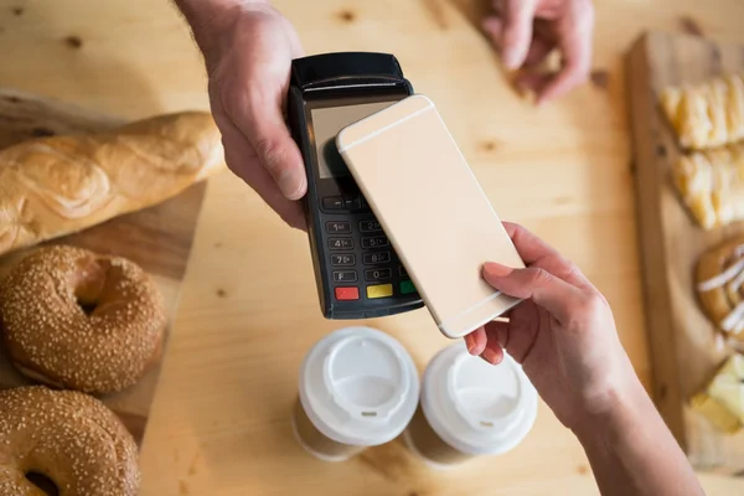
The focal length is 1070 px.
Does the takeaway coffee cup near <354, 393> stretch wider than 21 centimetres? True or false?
false
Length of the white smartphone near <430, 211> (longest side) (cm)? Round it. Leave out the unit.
14
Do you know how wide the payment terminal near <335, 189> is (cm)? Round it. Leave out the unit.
7
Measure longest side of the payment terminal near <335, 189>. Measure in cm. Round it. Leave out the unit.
17
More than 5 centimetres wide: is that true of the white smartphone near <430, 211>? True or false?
true
